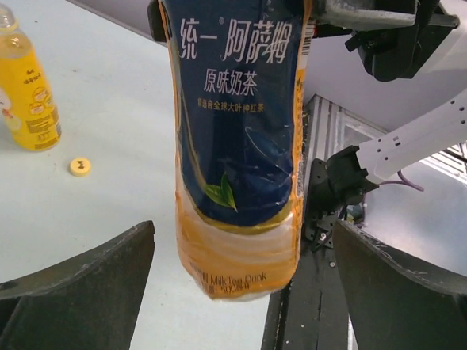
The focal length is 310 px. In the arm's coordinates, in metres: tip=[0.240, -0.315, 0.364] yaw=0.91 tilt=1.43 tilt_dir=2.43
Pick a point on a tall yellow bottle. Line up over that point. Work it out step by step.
Tall yellow bottle: pixel (21, 88)
Where the gripper would land: (243, 226)
Error right in the picture ≈ -0.219 m
Error up in the picture ≈ 0.240 m
Picture right, in the arm's axes = (cos(yaw), sin(yaw)) = (cos(0.91), sin(0.91)) = (0.614, 0.790)
Picture up, in the arm's axes = (-sin(yaw), cos(yaw)) = (-0.790, 0.614)
Move = error right * picture right + error up * picture up = -0.219 * (0.614, 0.790) + 0.240 * (-0.790, 0.614) = (-0.324, -0.026) m
Goal = tip + move = (0.240, -0.315) + (-0.324, -0.026) = (-0.084, -0.341) m
Distance to move = sqrt((-0.324)^2 + (-0.026)^2) = 0.325 m
Already lined up (within 0.02 m)? 0.325 >= 0.02, so no
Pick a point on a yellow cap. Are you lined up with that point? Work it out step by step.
Yellow cap: pixel (79, 165)
Where the gripper would land: (243, 226)
Error right in the picture ≈ -0.159 m
Error up in the picture ≈ 0.221 m
Picture right, in the arm's axes = (cos(yaw), sin(yaw)) = (cos(0.91), sin(0.91)) = (0.614, 0.790)
Picture up, in the arm's axes = (-sin(yaw), cos(yaw)) = (-0.790, 0.614)
Move = error right * picture right + error up * picture up = -0.159 * (0.614, 0.790) + 0.221 * (-0.790, 0.614) = (-0.272, 0.010) m
Goal = tip + move = (0.240, -0.315) + (-0.272, 0.010) = (-0.032, -0.305) m
Distance to move = sqrt((-0.272)^2 + 0.010^2) = 0.272 m
Lined up (within 0.02 m)? 0.272 >= 0.02, so no
